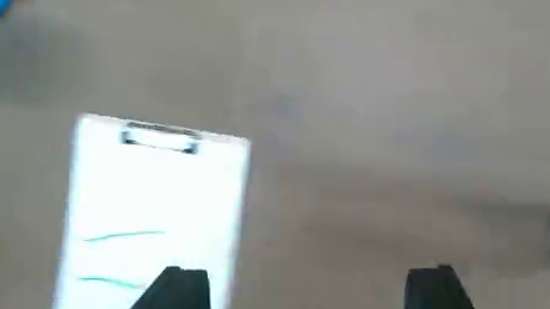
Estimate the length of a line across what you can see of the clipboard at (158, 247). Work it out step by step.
Actual size ≈ 22.5 cm
Opposite edges: (65, 235), (235, 257)
Apparent size = sqrt((235 - 65)^2 + (257 - 235)^2) = 171 px
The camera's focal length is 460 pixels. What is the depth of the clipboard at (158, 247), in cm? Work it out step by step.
Distance = focal length * actual size / apparent size = 460 * 22.5 / 171 = 60.5 cm
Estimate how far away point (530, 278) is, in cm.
55.0
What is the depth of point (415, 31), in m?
0.545
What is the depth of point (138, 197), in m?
0.578
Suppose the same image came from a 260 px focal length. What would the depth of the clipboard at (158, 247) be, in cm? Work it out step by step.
Distance = focal length * actual size / apparent size = 260 * 22.5 / 171 = 34.2 cm
